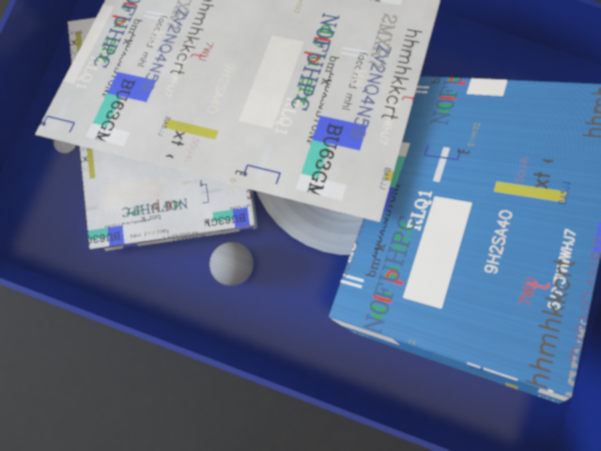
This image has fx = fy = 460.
Compute the norm of the vector from the ball at (231, 263) to the surface at (271, 38). Answer in cm.
~19.7 cm.
i need the depth for the ball at (231, 263)
Answer in cm.
~40.3 cm.
What's the camera depth reading for the surface at (445, 67) in cm?
~46.4 cm.
Determine whether the box at (486, 233) is located at a distance greater than 80 cm from the camera. Return a boolean.
False
how far away is the surface at (21, 435) from the camera in this shot
Answer in cm.
~42.8 cm.
